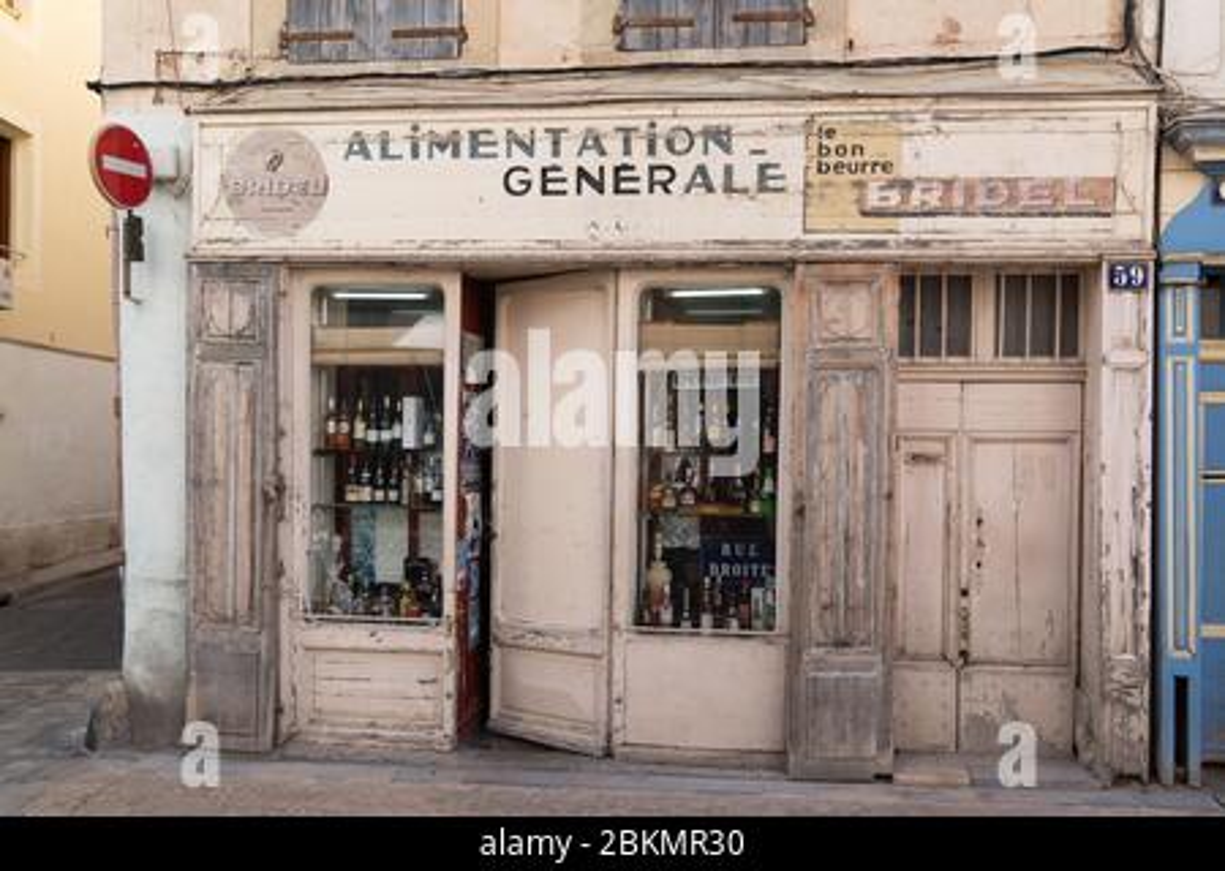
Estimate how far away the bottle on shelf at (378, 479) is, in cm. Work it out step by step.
Opposite edges: (379, 457), (379, 501)
Physical span ≈ 28.6 cm
Span in pixels = 501 - 457 = 44 px
Focal length ≈ 1150 px
Depth = focal length * physical span / span in pixels = 1150 * 28.6 / 44 = 747.5 cm
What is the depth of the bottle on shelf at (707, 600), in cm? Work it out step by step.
Opposite edges: (709, 576), (706, 630)
Physical span ≈ 32.4 cm
Span in pixels = sqrt((709 - 706)^2 + (630 - 576)^2) = 54 px
Depth = focal length * physical span / span in pixels = 1150 * 32.4 / 54 = 690.0 cm
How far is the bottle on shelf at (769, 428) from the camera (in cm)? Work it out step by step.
Opposite edges: (770, 406), (769, 456)
Physical span ≈ 30.0 cm
Span in pixels = sqrt((770 - 769)^2 + (456 - 406)^2) = 50 px
Depth = focal length * physical span / span in pixels = 1150 * 30.0 / 50 = 690.0 cm
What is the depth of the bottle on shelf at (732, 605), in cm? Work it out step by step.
Opposite edges: (731, 585), (733, 631)
Physical span ≈ 27.8 cm
Span in pixels = sqrt((733 - 731)^2 + (631 - 585)^2) = 46 px
Depth = focal length * physical span / span in pixels = 1150 * 27.8 / 46 = 695.0 cm
